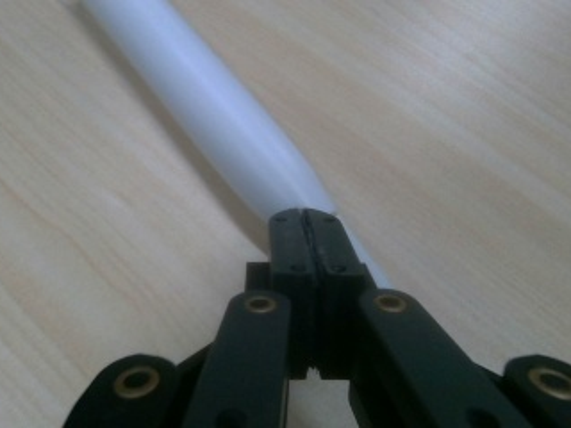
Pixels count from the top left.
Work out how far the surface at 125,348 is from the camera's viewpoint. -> 11.4 centimeters
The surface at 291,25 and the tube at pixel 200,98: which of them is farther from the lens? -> The surface at 291,25
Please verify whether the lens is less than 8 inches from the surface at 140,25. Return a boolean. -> True
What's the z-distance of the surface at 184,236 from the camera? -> 12.9 centimeters
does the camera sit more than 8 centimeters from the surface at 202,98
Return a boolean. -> True
